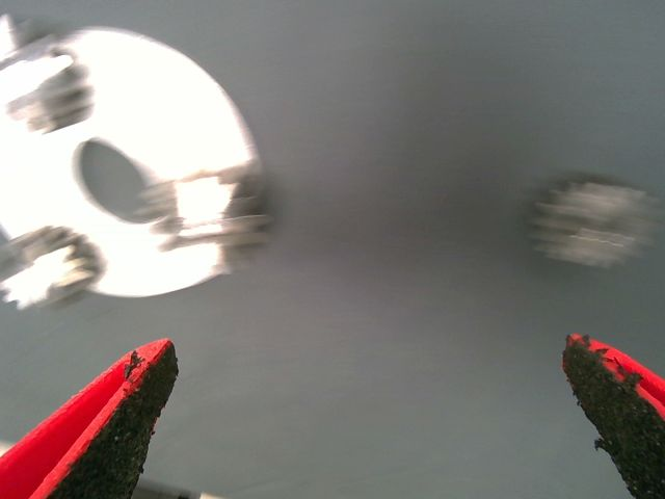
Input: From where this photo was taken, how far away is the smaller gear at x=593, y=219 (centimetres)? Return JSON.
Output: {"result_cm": 20.9}
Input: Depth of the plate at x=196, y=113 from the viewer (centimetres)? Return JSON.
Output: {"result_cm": 18.8}
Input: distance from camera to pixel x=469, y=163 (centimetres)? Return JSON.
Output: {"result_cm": 19.9}
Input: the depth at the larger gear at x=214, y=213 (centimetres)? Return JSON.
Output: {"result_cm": 21.4}
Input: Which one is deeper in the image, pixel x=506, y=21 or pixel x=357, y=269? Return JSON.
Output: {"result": "pixel x=357, y=269"}
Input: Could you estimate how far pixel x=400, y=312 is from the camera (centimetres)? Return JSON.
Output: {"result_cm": 24.4}
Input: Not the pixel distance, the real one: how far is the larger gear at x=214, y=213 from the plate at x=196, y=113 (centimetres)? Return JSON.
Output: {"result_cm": 5.2}
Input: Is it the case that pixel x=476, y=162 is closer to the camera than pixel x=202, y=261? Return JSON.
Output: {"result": true}
